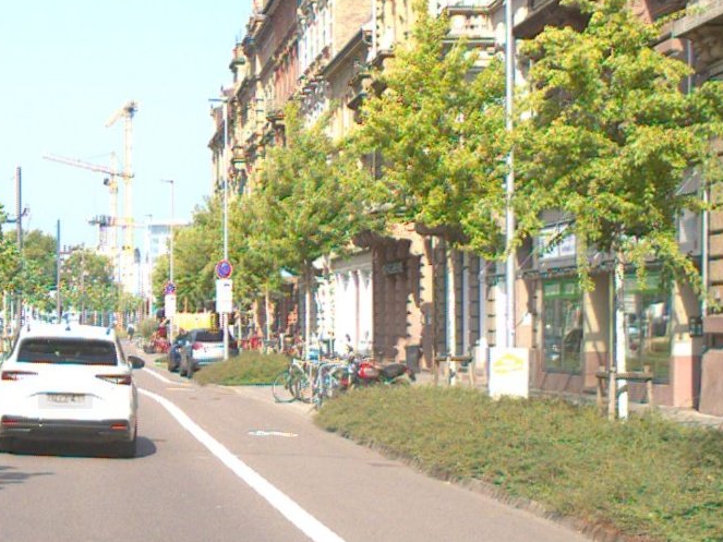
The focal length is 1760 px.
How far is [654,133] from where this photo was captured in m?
20.9

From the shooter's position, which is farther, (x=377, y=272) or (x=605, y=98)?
(x=377, y=272)

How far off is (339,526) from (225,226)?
5843 centimetres

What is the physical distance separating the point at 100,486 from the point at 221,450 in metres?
6.18

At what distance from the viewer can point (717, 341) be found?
3101cm

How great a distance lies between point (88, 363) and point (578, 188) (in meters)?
6.57

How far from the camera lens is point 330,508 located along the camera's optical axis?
1599 centimetres

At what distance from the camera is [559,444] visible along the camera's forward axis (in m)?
18.5

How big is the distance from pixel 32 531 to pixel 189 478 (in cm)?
556

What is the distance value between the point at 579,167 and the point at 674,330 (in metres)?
12.1

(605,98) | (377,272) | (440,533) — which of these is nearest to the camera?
(440,533)

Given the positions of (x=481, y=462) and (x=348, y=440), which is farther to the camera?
(x=348, y=440)

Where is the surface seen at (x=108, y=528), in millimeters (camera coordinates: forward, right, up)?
(13620, -1972, -1923)

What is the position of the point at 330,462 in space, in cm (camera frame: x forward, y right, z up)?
(2195, -38, -226)

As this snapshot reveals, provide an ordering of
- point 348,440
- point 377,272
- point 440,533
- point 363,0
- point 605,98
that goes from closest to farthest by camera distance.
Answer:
point 440,533 < point 605,98 < point 348,440 < point 377,272 < point 363,0

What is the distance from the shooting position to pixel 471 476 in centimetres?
1967

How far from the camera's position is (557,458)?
18.3 m

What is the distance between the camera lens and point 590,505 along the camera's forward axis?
15.7 m

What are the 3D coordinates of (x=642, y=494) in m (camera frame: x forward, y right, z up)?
(15.30, 2.35, -1.80)

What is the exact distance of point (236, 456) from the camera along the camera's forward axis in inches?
878

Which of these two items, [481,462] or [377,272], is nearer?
[481,462]

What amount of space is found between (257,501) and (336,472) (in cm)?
392

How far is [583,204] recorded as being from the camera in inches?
856
